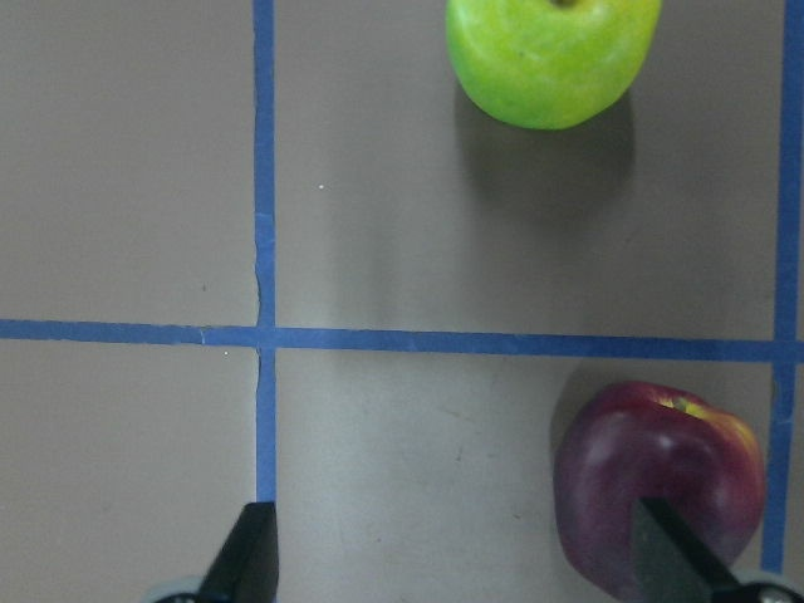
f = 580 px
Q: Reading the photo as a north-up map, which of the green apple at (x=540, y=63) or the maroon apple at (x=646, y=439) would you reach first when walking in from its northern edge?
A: the green apple
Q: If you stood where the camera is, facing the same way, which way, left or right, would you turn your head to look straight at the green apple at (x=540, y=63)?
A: right
